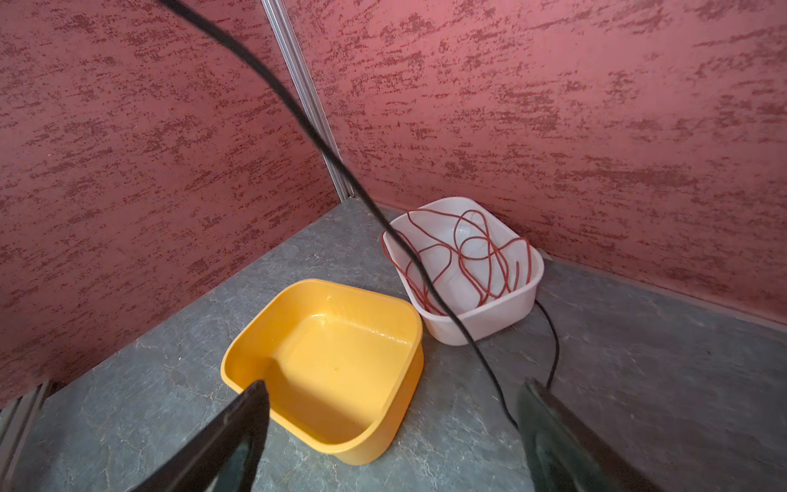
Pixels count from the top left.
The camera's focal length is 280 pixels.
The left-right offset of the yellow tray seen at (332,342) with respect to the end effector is 3.1 inches to the left.
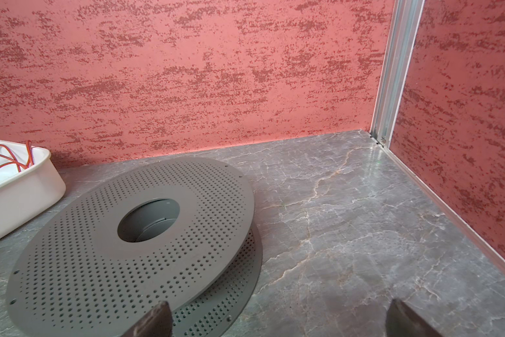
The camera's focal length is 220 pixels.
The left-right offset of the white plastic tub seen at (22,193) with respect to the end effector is 13.2 inches to the left.
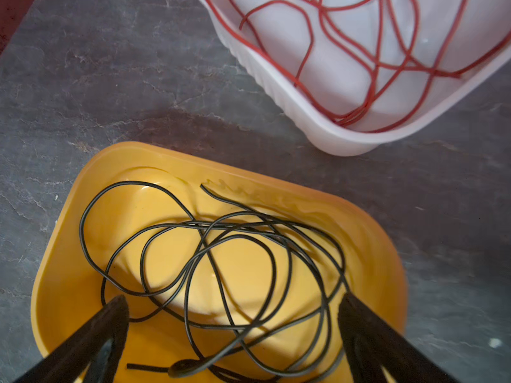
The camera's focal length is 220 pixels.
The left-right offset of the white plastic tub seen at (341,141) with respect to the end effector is 3.1 inches to the right.
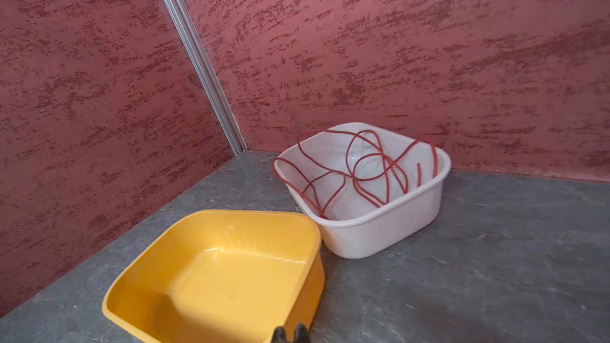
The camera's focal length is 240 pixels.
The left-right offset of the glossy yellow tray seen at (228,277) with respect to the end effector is 2.8 inches to the left.
